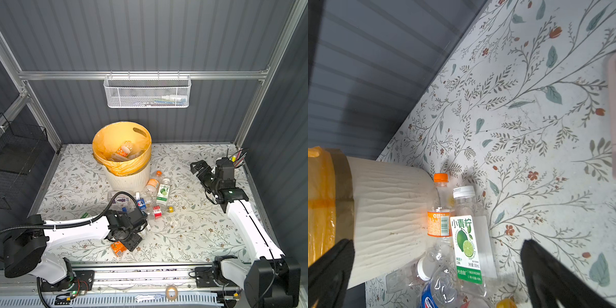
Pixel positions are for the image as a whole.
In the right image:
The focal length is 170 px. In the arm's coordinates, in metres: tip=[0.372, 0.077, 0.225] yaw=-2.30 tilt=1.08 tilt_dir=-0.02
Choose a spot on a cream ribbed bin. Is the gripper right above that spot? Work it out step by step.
Cream ribbed bin: pixel (387, 208)
Where the gripper would land: (561, 220)
Offset right in the picture ≈ -0.231 m
Offset up in the picture ≈ 0.012 m
Picture right, in the arm's axes = (cos(yaw), sin(yaw)) = (cos(-2.30), sin(-2.30)) = (-0.666, -0.746)
Picture up, in the arm's axes = (-sin(yaw), cos(yaw)) = (0.746, -0.666)
Move = offset right × picture right + offset up × picture up = -0.231 × (-0.666, -0.746) + 0.012 × (0.746, -0.666) = (0.163, 0.164) m
Target = tip + move = (0.372, 0.077) + (0.163, 0.164) = (0.535, 0.241) m
Distance to move = √(0.163² + 0.164²) = 0.231 m
Lined up (within 0.02 m)? 0.231 ≥ 0.02, so no
